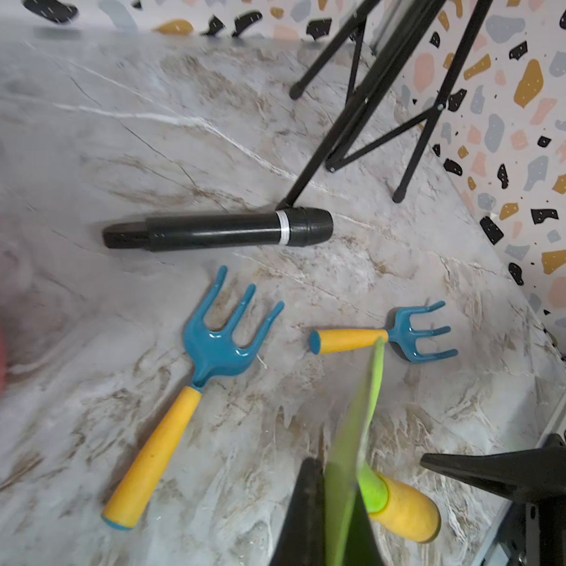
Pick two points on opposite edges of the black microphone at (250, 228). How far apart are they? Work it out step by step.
Physical span: about 22.9 cm
Endpoints: (102, 234), (332, 225)
Span in the image = sqrt((332 - 102)^2 + (234 - 225)^2) = 230 px
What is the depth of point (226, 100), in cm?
42.2
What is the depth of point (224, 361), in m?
0.306
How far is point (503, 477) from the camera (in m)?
0.177
